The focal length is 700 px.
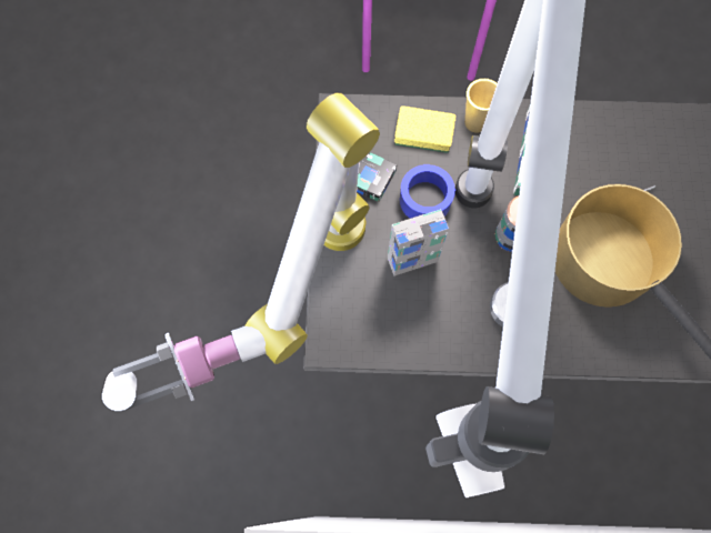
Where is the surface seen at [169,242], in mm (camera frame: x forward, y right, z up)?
(2331, -615, 79)

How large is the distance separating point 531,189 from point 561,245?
2.025 ft

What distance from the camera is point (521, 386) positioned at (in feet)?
2.169

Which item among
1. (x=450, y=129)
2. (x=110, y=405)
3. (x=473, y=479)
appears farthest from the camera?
(x=450, y=129)

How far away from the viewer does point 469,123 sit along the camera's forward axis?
1413 millimetres

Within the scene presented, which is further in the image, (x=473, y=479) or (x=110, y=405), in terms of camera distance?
(x=110, y=405)

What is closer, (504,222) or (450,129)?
(504,222)

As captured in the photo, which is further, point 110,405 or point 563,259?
point 563,259

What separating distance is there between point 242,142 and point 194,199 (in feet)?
0.862

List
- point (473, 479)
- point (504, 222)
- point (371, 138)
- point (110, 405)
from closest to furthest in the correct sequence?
point (473, 479)
point (371, 138)
point (110, 405)
point (504, 222)

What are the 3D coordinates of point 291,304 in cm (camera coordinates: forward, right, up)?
(114.9, -10.4, -6.2)

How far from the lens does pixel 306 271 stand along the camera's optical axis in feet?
3.675

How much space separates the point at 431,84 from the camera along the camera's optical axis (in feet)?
8.301

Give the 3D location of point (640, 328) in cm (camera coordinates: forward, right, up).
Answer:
(130.2, 52.6, -11.4)

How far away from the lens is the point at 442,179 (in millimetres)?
1354

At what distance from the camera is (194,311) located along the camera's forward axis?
7.395ft

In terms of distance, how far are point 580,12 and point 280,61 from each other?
1.971 m

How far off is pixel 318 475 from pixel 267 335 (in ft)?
3.432

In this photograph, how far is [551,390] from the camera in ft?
7.128

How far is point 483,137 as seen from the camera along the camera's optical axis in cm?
116.9

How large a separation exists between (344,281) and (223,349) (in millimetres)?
277

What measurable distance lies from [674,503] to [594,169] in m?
1.196

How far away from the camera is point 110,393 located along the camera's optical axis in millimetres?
1132
